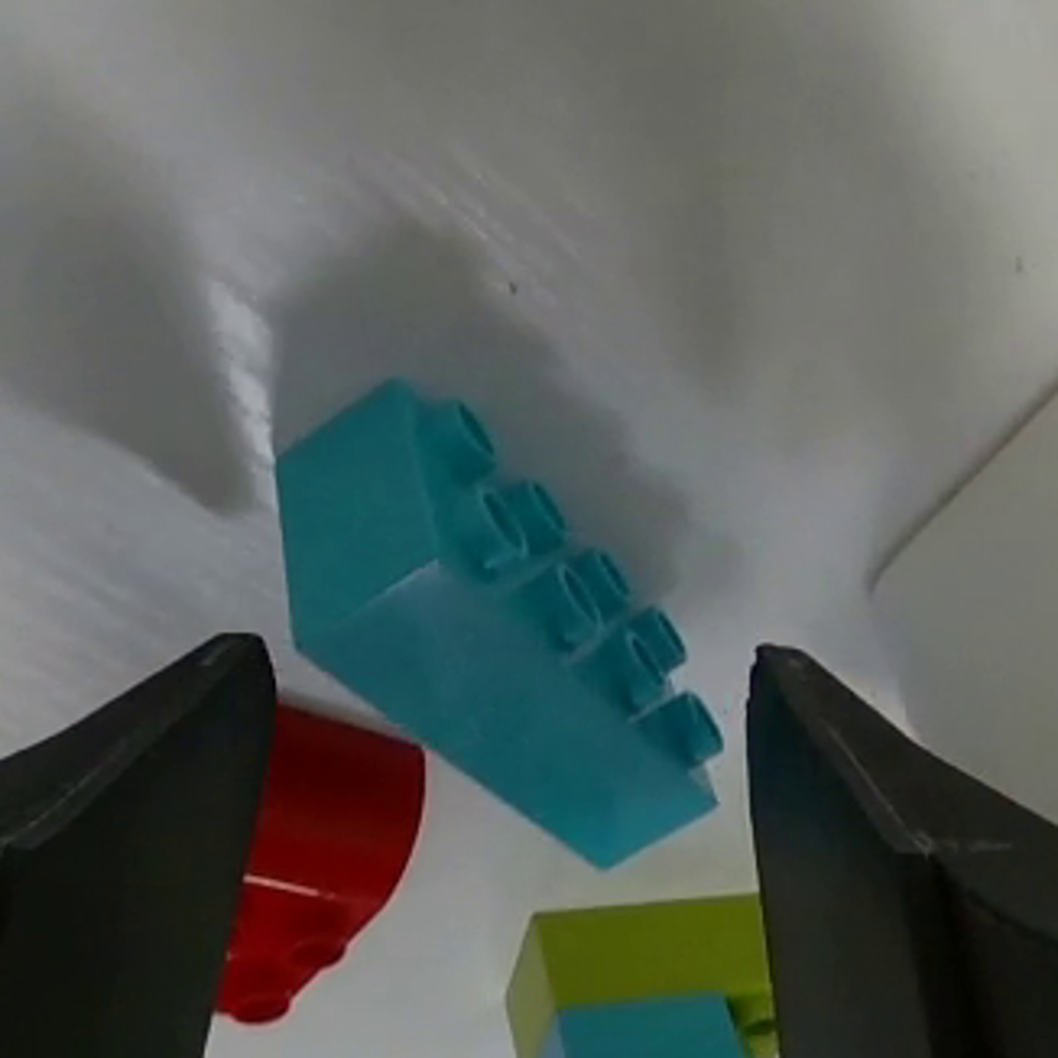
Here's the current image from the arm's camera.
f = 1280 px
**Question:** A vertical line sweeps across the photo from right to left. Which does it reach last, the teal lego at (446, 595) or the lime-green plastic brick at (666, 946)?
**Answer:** the teal lego

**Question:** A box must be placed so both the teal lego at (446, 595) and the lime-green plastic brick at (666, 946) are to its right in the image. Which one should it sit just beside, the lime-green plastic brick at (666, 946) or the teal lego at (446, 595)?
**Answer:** the teal lego

